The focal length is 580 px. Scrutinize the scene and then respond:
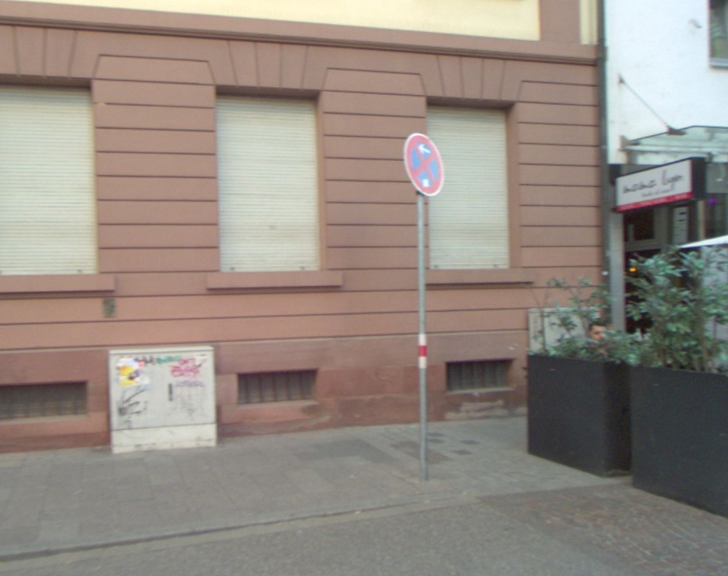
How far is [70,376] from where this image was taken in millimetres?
5680

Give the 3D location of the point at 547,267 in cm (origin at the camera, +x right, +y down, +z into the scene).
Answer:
(223, -25, 838)

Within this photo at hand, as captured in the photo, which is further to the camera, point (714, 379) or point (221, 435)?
point (221, 435)

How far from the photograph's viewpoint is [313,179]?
23.9ft

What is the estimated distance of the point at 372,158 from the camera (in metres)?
7.33

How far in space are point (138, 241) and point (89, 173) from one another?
0.95 m

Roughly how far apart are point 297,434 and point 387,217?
285 cm

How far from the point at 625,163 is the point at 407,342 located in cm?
401

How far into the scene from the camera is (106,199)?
595 centimetres

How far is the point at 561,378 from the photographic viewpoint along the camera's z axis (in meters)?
5.83

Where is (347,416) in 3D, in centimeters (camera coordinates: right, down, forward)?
(-25, 154, 707)

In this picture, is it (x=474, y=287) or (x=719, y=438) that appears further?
(x=474, y=287)

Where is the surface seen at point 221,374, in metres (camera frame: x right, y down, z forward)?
(-1.64, 0.98, 6.41)

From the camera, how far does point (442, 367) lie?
7630 mm

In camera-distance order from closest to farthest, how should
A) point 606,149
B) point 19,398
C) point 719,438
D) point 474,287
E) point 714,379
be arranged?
1. point 719,438
2. point 714,379
3. point 19,398
4. point 474,287
5. point 606,149

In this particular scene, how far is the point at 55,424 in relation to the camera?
18.7 feet

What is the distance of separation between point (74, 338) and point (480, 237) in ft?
17.5

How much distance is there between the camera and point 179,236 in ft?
20.7

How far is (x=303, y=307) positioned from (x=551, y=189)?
145 inches

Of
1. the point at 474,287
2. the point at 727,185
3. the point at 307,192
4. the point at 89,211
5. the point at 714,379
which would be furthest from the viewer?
the point at 727,185

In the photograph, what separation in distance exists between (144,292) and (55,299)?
0.97 metres

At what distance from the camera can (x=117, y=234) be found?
5.98 meters

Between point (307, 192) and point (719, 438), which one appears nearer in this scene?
point (719, 438)
